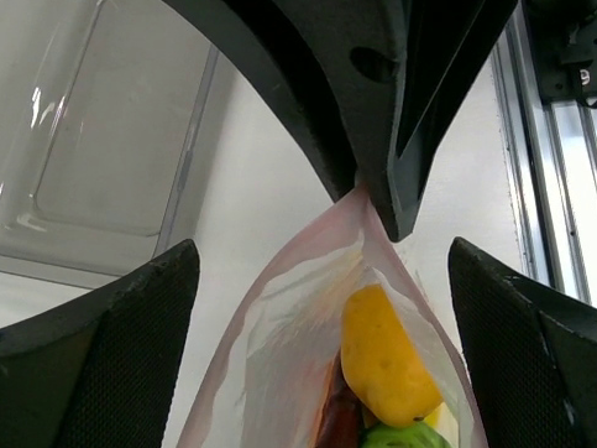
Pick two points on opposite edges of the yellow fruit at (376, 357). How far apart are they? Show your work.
True span ≈ 8.4 cm
Endpoints: (346, 302), (412, 423)
Apparent span = √((412 - 346)² + (423 - 302)²) = 138 px
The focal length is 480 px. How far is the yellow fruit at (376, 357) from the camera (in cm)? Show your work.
Depth = focal length · true span / apparent span = 480 · 8.4 / 138 = 29.2 cm
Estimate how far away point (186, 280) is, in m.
0.139
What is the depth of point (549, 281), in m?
0.403
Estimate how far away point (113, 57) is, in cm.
57.5
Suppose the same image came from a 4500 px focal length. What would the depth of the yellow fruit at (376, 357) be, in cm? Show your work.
Depth = focal length · true span / apparent span = 4500 · 8.4 / 138 = 273.9 cm
